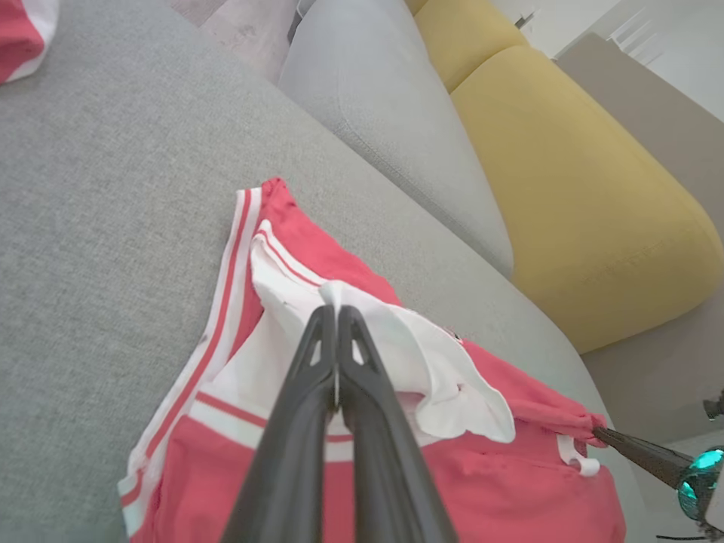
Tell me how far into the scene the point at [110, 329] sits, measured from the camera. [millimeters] 139
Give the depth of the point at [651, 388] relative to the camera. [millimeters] 855
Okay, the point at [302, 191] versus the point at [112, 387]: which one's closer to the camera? point at [112, 387]
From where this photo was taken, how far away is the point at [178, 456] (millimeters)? 127
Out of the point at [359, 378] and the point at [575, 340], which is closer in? point at [359, 378]
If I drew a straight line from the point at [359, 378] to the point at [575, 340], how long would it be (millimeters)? 1000
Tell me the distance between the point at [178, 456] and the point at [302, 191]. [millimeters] 201
